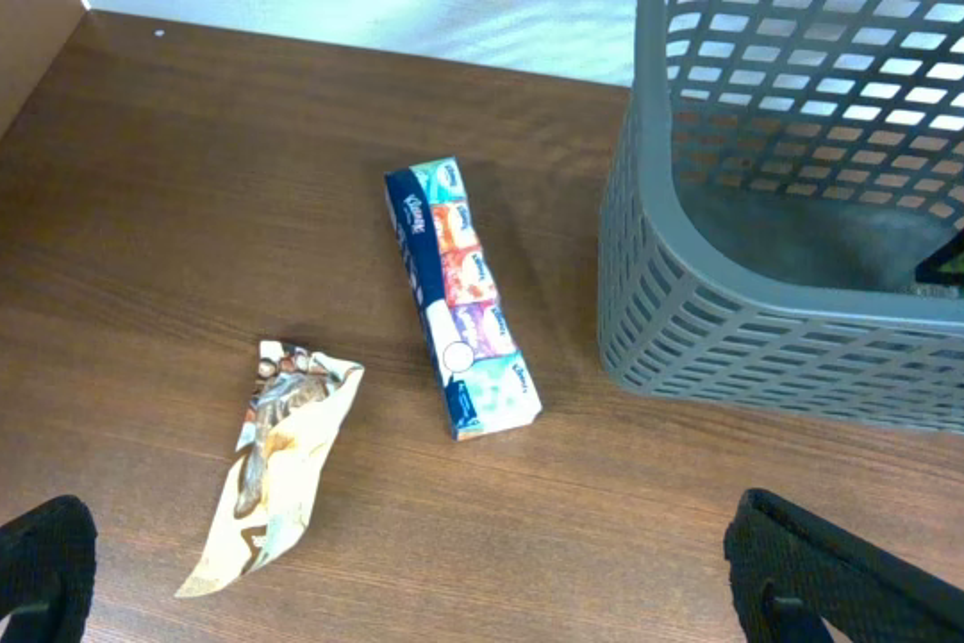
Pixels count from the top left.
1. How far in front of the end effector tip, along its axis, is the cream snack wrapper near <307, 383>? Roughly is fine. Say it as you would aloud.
thirty-four centimetres
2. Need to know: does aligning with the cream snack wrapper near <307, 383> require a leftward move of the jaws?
yep
